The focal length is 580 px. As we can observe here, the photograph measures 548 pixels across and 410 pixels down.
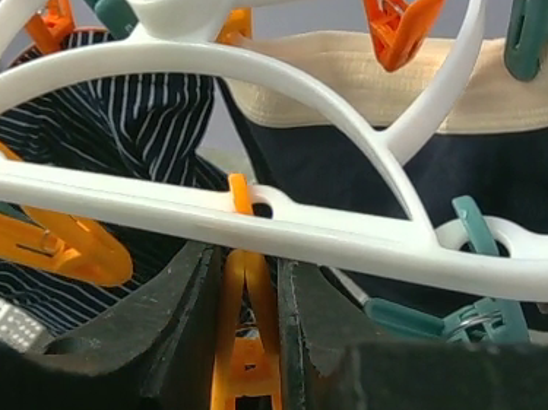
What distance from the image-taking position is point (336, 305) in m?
0.095

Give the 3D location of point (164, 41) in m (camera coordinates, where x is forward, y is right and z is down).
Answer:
(0.152, -0.030, -0.044)

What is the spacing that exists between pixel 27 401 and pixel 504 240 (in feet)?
0.336

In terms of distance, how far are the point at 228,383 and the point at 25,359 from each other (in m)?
0.098

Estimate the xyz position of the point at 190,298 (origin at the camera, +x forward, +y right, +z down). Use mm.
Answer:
(97, -14, 16)

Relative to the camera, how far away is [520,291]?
0.111m

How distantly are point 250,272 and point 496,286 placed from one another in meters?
0.051

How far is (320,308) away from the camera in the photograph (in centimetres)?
9.3

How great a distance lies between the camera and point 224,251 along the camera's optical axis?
0.131 m

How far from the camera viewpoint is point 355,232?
11.7 cm

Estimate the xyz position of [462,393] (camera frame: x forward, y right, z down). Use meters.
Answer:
(0.033, 0.011, 0.010)

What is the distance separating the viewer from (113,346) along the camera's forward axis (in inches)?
2.99

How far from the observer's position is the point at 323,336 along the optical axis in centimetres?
8.1

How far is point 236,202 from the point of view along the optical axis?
4.88 inches

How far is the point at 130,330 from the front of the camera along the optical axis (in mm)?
83

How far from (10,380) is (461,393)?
27mm
